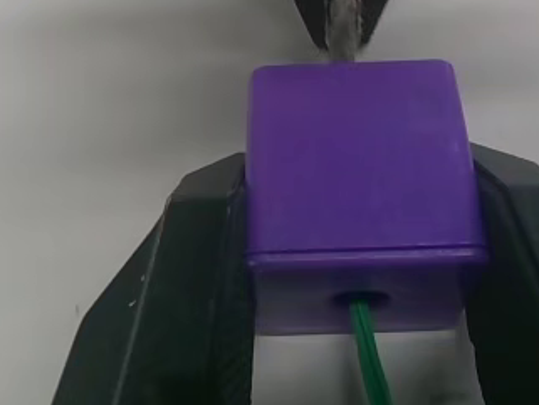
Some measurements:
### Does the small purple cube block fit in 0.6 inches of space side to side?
nope

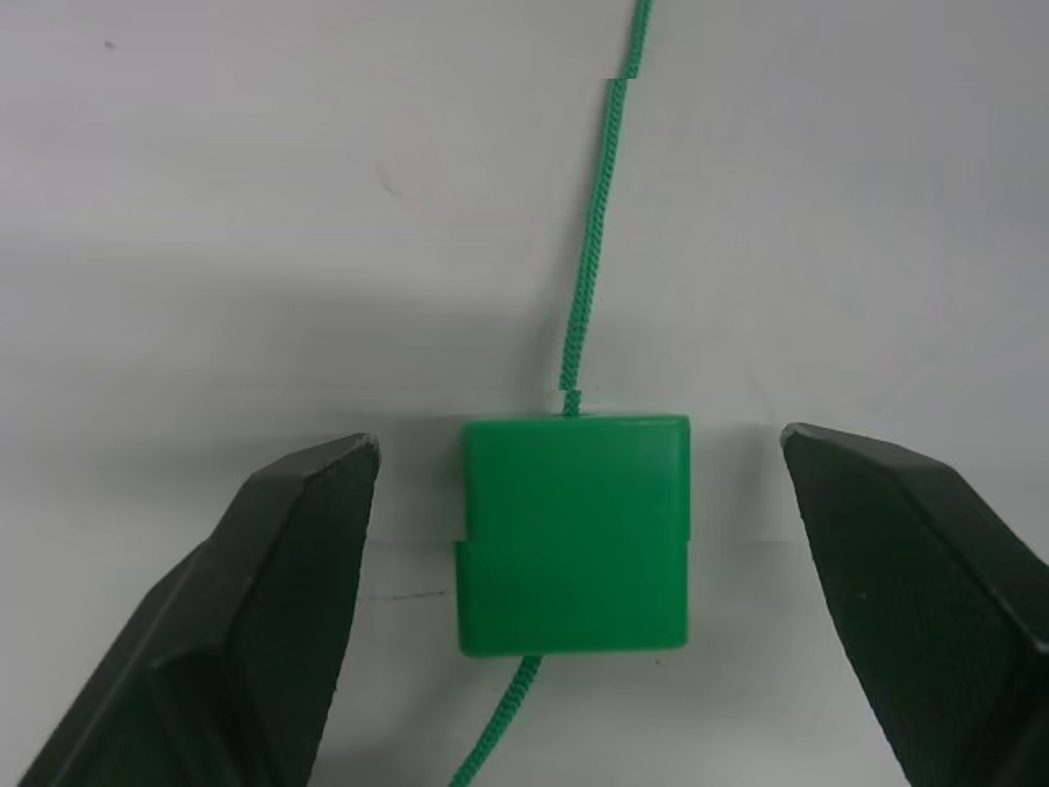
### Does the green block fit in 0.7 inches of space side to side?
nope

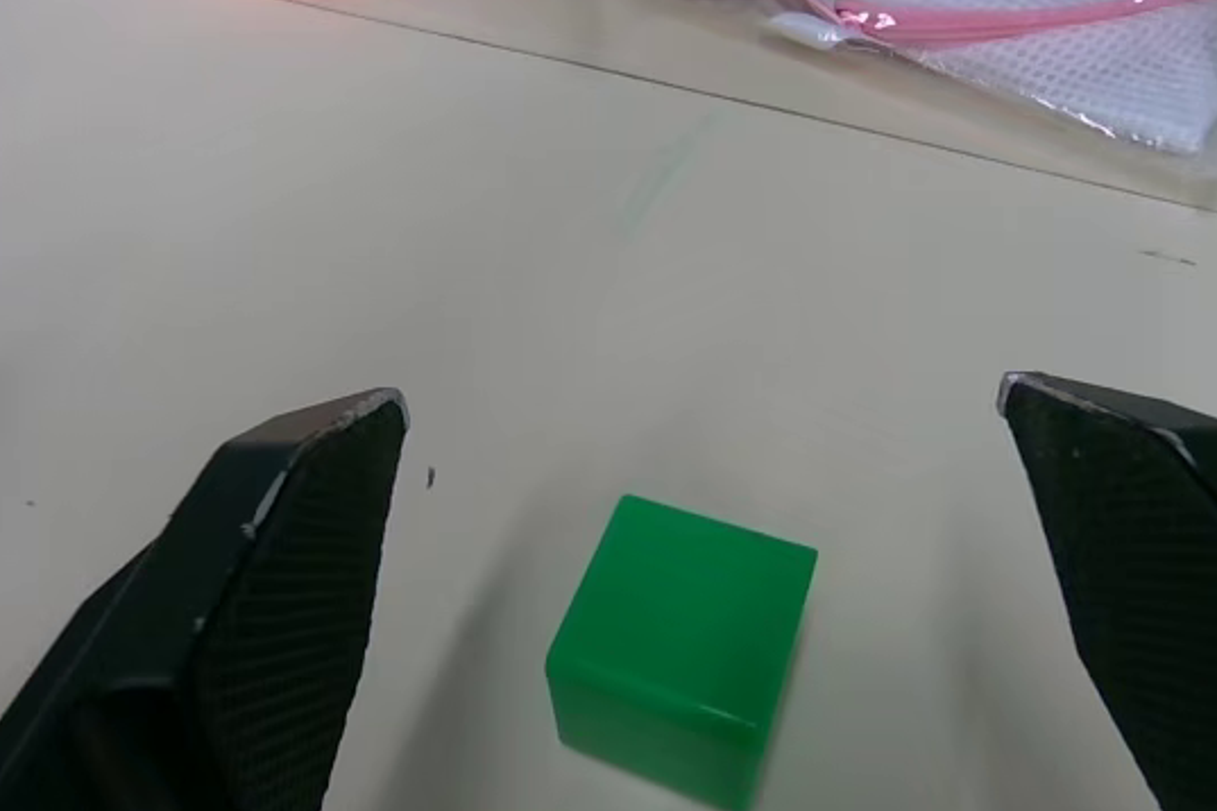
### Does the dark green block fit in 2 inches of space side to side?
yep

